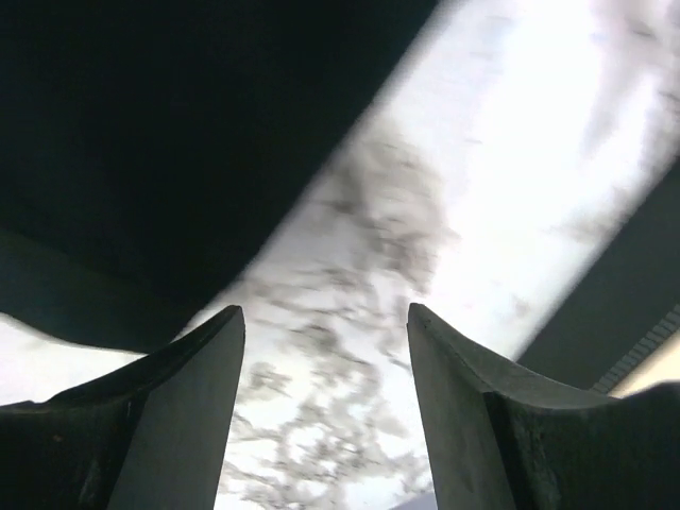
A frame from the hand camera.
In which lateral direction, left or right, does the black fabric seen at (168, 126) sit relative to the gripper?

left

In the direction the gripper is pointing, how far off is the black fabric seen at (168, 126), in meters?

roughly 0.017m

